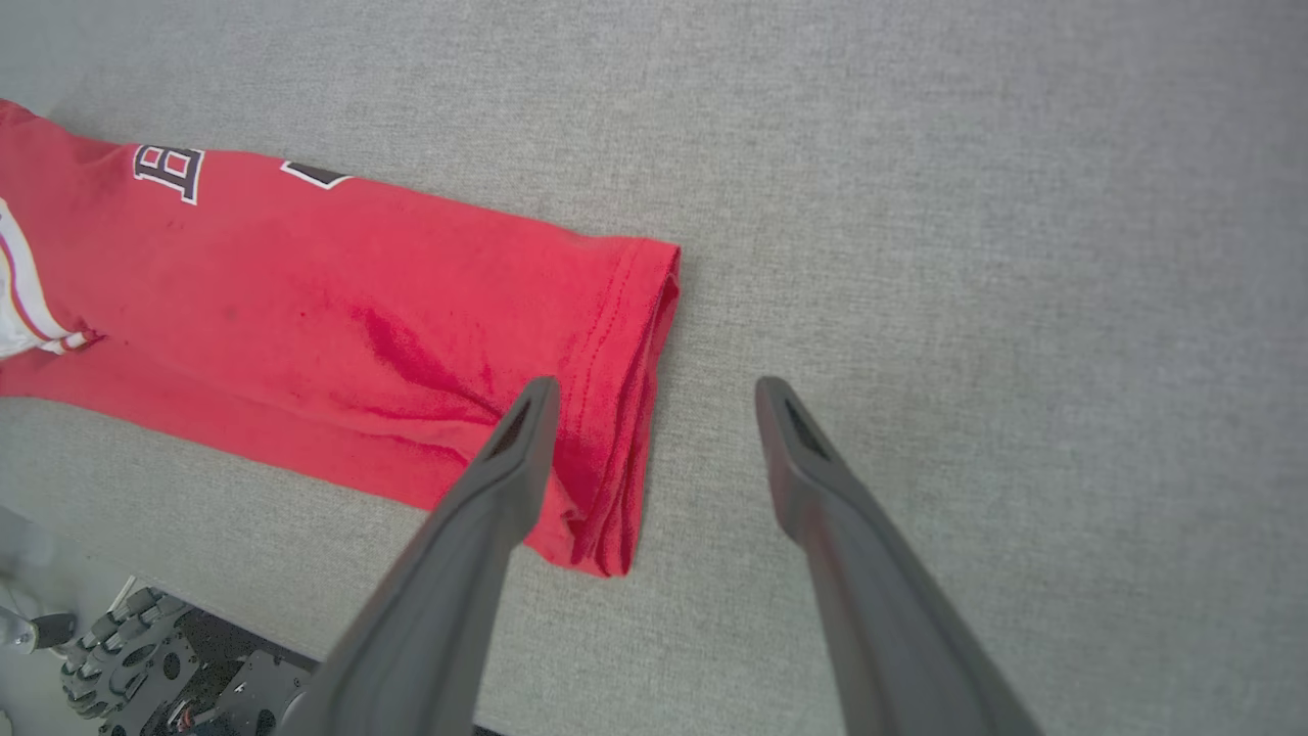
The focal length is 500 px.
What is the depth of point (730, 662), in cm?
16.4
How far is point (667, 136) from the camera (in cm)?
18.7
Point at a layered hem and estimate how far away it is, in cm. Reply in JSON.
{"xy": [654, 297], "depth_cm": 15.6}
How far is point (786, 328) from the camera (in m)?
0.17
